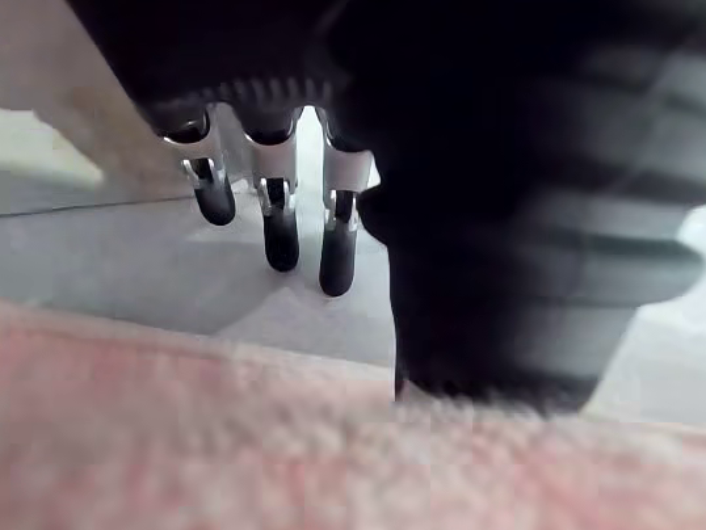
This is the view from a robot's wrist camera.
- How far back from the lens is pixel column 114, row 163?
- 5.5 inches
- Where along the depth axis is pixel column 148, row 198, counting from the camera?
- 6.2 inches
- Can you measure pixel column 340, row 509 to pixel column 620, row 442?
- 2.7 inches
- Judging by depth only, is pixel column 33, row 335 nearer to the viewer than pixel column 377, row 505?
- no
